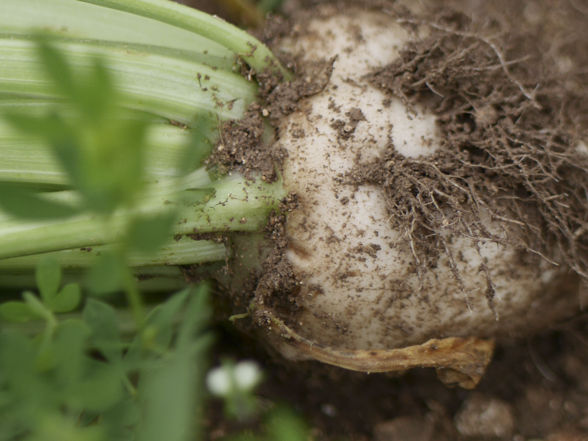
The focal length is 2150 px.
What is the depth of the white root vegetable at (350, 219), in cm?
63.1
